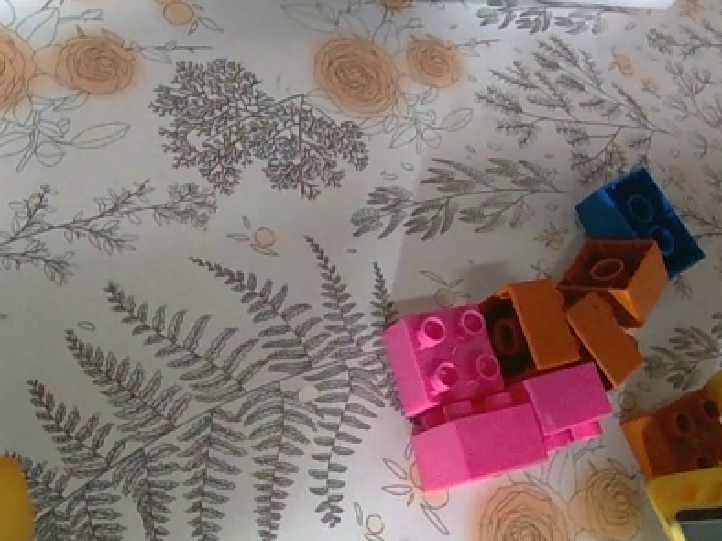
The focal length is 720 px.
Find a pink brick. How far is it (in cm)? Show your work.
Position in the image: (442, 360)
Edge pixels: (392, 372), (489, 344)
Size in the image = √((489 − 392)² + (372 − 344)²) = 101 px
Actual size ≈ 3.6 cm
Distance = focal length × actual size ÷ size in the image = 720 × 3.6 ÷ 101 = 25.7 cm
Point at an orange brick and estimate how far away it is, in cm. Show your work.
Position in the image: (592, 320)
Edge pixels: (581, 301), (632, 375)
Size in the image = √((632 − 581)² + (375 − 301)²) = 90 px
Actual size ≈ 3.2 cm
Distance = focal length × actual size ÷ size in the image = 720 × 3.2 ÷ 90 = 25.6 cm
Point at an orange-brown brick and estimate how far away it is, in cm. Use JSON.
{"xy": [682, 435], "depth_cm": 26.8}
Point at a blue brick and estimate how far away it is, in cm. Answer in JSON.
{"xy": [625, 209], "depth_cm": 30.6}
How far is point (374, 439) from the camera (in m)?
0.24
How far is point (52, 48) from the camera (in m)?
0.26
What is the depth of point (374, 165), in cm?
29.3
